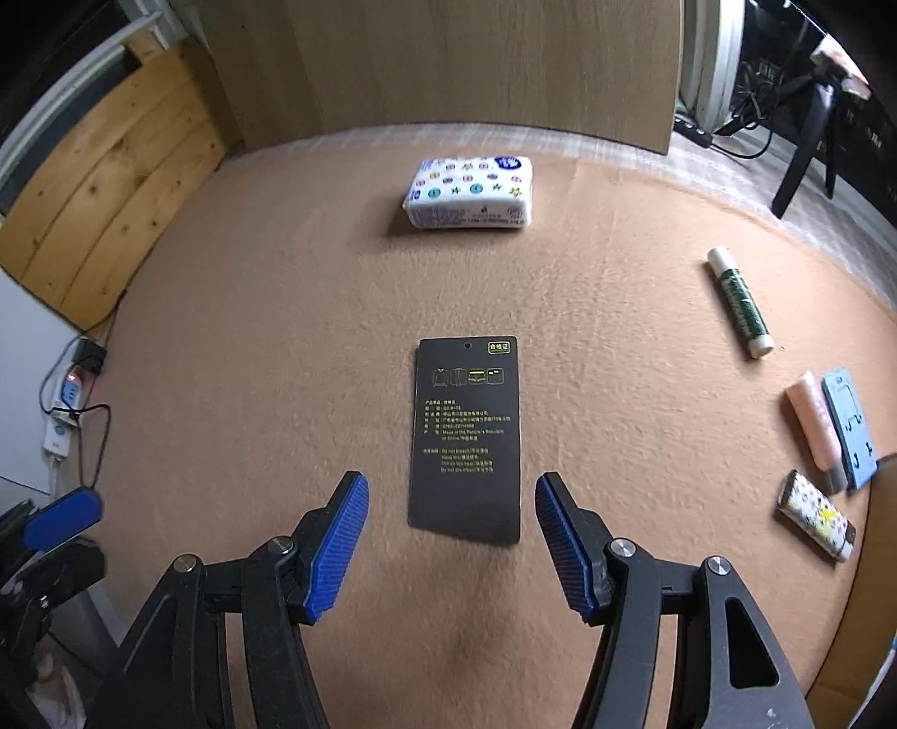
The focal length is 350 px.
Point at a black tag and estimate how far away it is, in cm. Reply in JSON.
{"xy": [465, 451], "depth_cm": 15.4}
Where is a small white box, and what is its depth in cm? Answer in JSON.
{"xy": [475, 190], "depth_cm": 17.6}
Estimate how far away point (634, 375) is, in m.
0.149
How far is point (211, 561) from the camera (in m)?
0.159
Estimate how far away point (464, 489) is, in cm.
14.8
